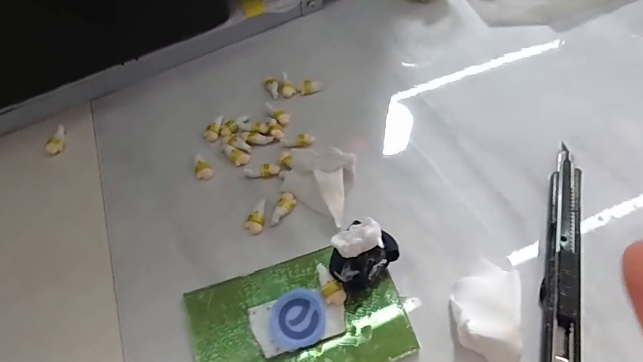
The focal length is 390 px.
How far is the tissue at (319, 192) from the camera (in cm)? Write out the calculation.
Edges: (337, 148), (337, 228)
True size ≈ 4.7 cm
Size in the image = 228 - 148 = 80 px
Depth = focal length × true size / size in the image = 390 × 4.7 / 80 = 22.9 cm
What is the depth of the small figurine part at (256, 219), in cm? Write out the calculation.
Edges: (264, 199), (251, 234)
True size ≈ 2.2 cm
Size in the image = √((264 - 251)² + (234 - 199)²) = 37 px
Depth = focal length × true size / size in the image = 390 × 2.2 / 37 = 23.2 cm
